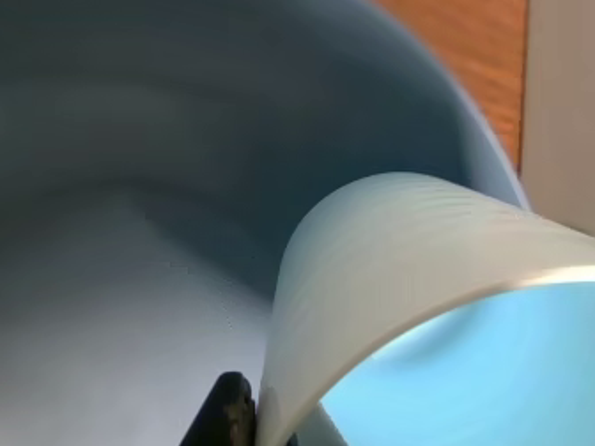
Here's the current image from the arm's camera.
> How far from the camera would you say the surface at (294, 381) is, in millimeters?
The distance between the lens and the surface at (294, 381) is 75 millimeters.
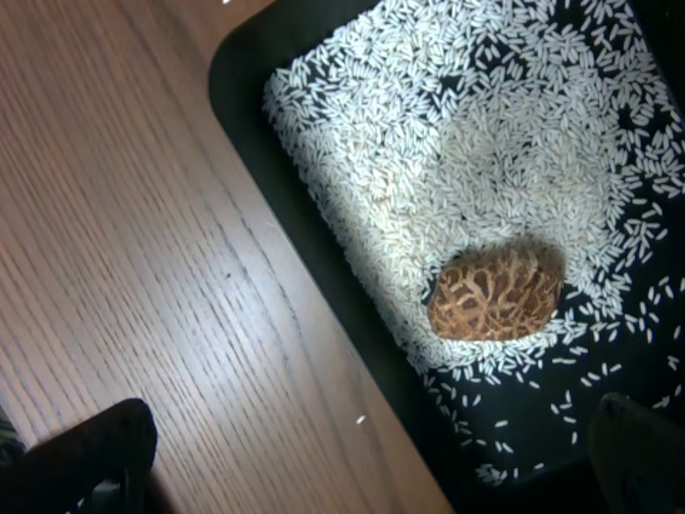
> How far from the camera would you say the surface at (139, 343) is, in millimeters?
The distance between the lens and the surface at (139, 343) is 261 millimeters.
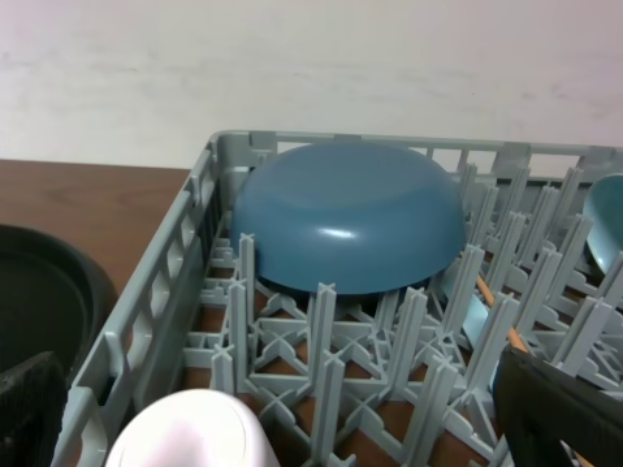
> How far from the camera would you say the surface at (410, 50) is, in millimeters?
The distance between the lens and the surface at (410, 50) is 532 millimeters.
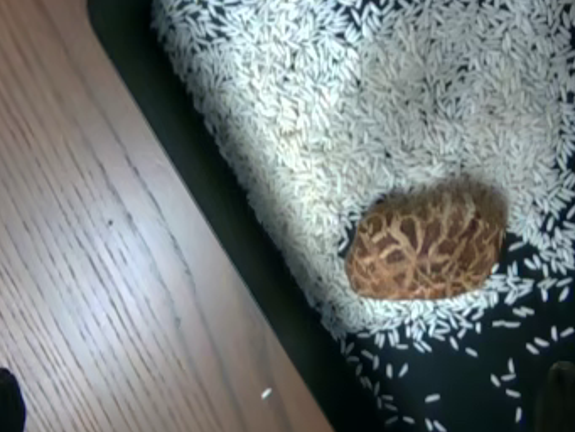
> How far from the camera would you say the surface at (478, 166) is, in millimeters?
The distance between the lens and the surface at (478, 166) is 223 millimeters.
